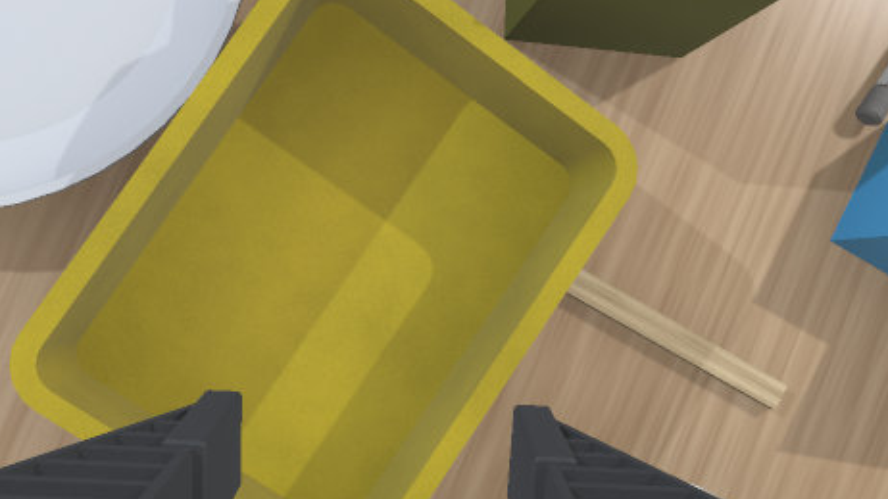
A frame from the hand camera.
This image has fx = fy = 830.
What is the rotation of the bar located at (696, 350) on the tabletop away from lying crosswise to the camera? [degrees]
29
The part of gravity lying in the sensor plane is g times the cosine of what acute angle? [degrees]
80
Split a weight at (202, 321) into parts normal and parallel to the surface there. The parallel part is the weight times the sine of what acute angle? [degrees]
0
